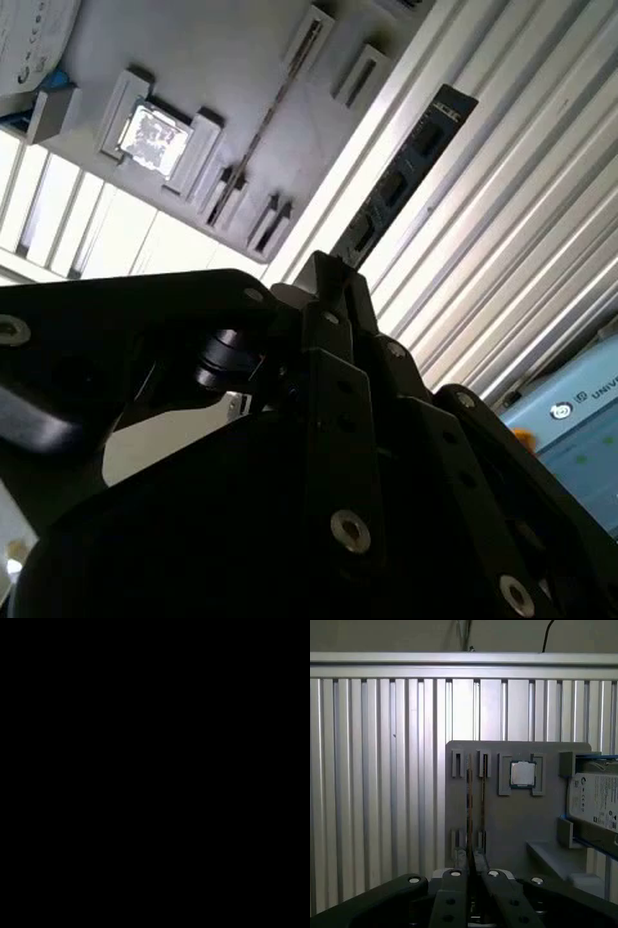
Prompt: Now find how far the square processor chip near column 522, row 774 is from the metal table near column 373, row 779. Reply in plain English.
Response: The metal table near column 373, row 779 and the square processor chip near column 522, row 774 are 207 mm apart.

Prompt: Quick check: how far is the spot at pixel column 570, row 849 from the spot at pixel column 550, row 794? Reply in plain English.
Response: The distance from the spot at pixel column 570, row 849 to the spot at pixel column 550, row 794 is 86 mm.

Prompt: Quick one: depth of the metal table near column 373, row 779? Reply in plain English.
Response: The picture puts the metal table near column 373, row 779 at a depth of 353 mm.

